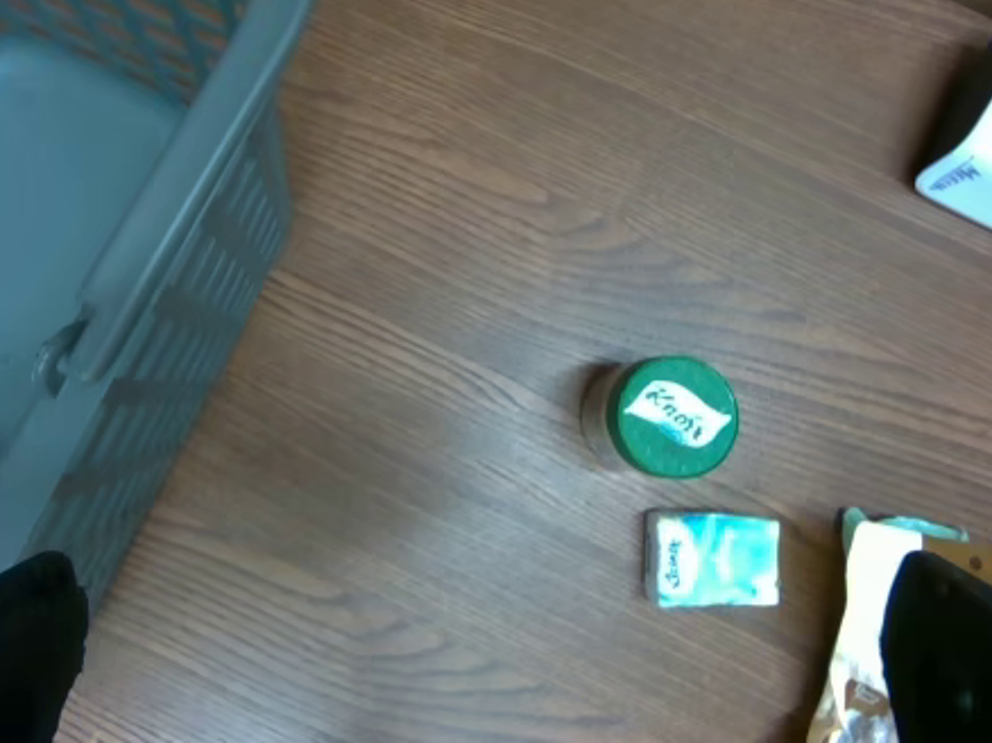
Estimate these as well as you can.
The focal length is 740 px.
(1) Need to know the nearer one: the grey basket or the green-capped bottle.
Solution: green-capped bottle
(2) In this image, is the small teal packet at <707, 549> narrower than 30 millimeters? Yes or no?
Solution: No.
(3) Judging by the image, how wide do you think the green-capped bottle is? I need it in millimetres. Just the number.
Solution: 61
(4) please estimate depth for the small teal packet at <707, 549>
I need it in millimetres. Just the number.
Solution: 436
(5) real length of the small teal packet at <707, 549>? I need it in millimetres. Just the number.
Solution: 77
